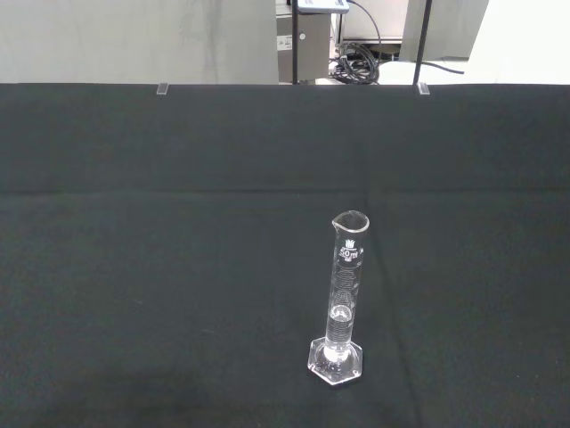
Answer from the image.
**20 inches: is the surface at 212,229 farther than that from the camera?
A) Yes
B) No**
A

**How far off is the surface at 231,107 from whoever took this picture?
A) 38.7 inches
B) 66.2 inches
C) 22.7 inches**
A

**Guess how far the surface at 540,22 is from the lens.
A) 30.2 inches
B) 101.7 inches
C) 55.4 inches**
C

**Between the surface at 87,415 and the surface at 34,161, how much farther out is the latter?
A) 3.0 inches
B) 1.5 inches
C) 6.1 inches
D) 12.2 inches**
D

**Looking at this photo, what's the depth of the surface at 222,349?
A) 8.9 inches
B) 14.4 inches
C) 23.3 inches**
C

**What's the depth of the surface at 8,315 in this frame?
A) 12.1 inches
B) 24.4 inches**
B

